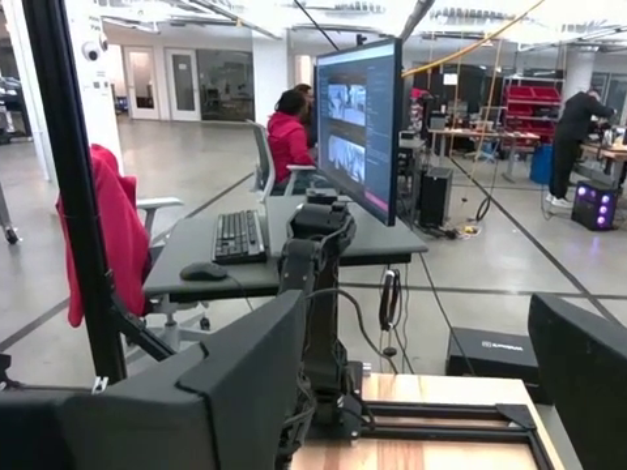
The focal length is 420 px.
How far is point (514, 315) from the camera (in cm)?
296.4
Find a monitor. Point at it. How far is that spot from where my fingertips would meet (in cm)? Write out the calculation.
Where the fingertips would meet: pixel (418, 308), depth ≈ 10.9 cm
Monitor: pixel (358, 92), depth ≈ 113.3 cm
Forward = object depth − fingertip depth = 113.3 − 10.9 = 102.4 cm
Right of the fingertips ≈ -6.2 cm
Down from the fingertips ≈ -40.6 cm
Straight-line distance = √(forward² + right² + down²) = √(102.4² + (-6.2)² + (-40.6)²) = 110.3 cm
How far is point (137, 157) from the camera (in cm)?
517.6
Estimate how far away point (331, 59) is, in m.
1.338
